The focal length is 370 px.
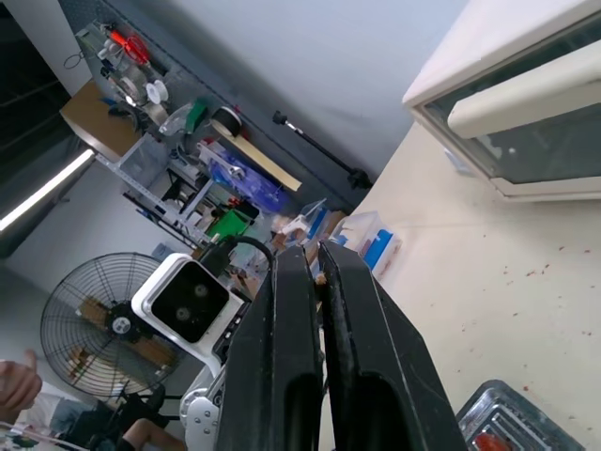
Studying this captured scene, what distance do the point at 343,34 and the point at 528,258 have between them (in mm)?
674

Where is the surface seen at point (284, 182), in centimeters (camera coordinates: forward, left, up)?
(129.3, 3.7, 14.4)

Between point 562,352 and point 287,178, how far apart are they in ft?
3.490

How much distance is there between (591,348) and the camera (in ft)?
0.856

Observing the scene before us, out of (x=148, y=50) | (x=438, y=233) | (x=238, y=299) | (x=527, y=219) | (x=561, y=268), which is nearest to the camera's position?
(x=238, y=299)

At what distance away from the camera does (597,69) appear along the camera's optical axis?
0.182m

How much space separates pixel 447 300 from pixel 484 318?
6.0 centimetres

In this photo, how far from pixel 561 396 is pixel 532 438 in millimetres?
36

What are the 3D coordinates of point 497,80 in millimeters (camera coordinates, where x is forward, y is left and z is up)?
(269, -149, 106)

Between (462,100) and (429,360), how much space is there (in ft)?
0.896

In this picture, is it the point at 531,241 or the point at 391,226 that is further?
the point at 391,226

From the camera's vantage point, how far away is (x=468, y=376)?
12.93 inches

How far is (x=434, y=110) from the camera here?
35.2 centimetres

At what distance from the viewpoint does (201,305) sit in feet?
0.773

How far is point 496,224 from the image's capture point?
43.1cm

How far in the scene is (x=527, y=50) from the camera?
23.5cm

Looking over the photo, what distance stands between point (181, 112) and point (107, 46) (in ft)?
1.145

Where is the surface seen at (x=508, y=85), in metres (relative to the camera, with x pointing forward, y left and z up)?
(0.239, -0.139, 0.090)

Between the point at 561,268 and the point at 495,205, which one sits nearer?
the point at 561,268

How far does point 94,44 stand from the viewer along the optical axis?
1.410 meters

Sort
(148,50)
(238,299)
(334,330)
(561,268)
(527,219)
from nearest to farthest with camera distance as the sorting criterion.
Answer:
(334,330)
(238,299)
(561,268)
(527,219)
(148,50)

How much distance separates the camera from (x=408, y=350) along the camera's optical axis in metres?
0.063

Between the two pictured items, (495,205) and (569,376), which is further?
(495,205)
